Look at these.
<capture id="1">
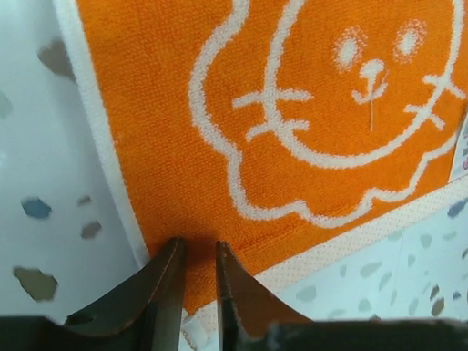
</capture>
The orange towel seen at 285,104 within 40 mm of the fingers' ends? no
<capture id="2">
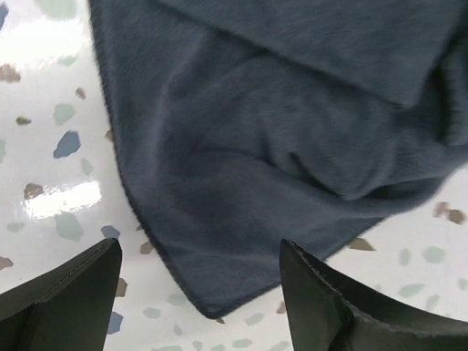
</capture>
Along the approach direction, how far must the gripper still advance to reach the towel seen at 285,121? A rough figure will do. about 58 mm
